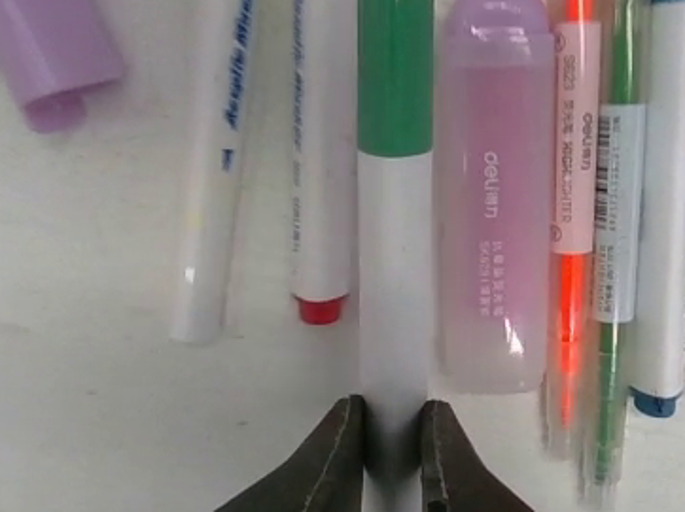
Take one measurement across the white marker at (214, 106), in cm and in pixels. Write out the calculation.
True size ≈ 1.1 cm
Endpoints: (191, 104), (244, 110)
Apparent size = √((244 − 191)² + (110 − 104)²) = 53 px
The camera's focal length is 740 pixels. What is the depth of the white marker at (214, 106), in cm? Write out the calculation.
Distance = focal length × true size ÷ apparent size = 740 × 1.1 ÷ 53 = 15.4 cm
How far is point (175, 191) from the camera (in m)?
0.170
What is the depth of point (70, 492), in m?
0.196
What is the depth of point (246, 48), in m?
0.155
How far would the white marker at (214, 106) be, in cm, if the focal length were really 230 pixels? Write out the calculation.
Distance = focal length × true size ÷ apparent size = 230 × 1.1 ÷ 53 = 4.8 cm
